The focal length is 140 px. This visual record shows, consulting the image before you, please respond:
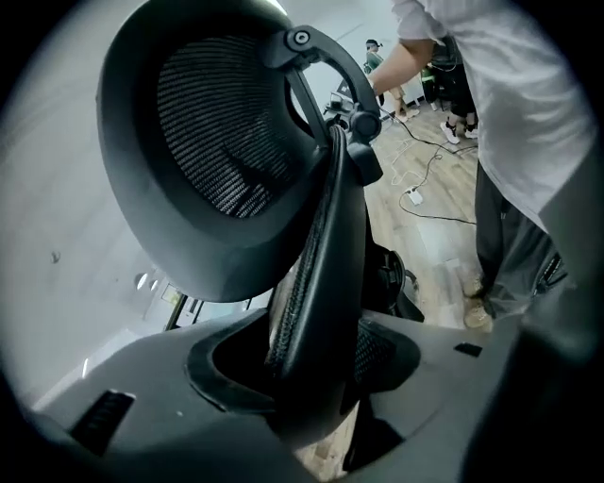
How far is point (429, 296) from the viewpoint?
75.7cm

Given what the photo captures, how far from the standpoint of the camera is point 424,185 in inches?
48.12

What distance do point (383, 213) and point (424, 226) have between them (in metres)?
0.494

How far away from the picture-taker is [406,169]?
153.2 cm

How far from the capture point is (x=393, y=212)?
1.375m

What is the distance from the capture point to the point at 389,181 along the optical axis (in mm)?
1665

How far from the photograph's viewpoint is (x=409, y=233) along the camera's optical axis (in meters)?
1.124

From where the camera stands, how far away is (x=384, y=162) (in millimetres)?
1963

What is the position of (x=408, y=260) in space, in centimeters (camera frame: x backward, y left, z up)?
(-101.3, -86.6, -16.8)

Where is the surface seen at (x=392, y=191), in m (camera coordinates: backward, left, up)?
(-1.547, -1.105, 0.613)

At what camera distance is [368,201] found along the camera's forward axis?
5.783 feet

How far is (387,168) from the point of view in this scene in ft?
6.020

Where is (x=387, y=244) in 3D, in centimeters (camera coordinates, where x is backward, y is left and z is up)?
(-123.4, -79.9, -4.1)
